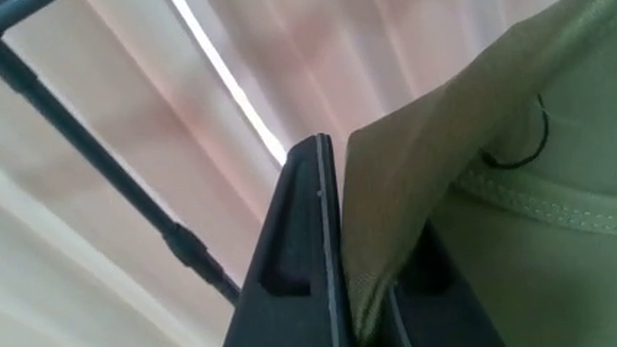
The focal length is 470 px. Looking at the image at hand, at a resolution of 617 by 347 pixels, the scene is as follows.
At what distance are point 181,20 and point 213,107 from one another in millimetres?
155

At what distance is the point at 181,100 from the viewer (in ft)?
2.499

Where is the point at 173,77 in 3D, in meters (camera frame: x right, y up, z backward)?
(-0.216, 0.153, -0.733)

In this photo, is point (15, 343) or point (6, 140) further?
point (15, 343)

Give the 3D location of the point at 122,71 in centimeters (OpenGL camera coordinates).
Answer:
(-29.6, 16.2, -72.9)

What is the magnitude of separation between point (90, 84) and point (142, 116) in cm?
9.4

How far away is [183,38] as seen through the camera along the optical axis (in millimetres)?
688

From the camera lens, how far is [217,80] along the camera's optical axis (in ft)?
2.423

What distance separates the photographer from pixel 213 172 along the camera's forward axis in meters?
0.870

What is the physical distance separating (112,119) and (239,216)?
31.3 centimetres

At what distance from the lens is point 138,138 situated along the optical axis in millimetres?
793

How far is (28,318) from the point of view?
1.049m

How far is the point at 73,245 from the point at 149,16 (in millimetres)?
538

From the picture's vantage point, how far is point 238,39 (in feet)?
2.307

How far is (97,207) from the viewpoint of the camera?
2.904 feet

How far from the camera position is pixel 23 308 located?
3.384 feet

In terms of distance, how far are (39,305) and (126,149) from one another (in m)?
0.519

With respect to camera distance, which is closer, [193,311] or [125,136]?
[125,136]

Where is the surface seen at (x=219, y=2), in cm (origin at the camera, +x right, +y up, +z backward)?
(-13.0, 24.8, -66.7)

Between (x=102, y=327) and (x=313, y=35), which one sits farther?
(x=102, y=327)

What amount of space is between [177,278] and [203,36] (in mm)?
582
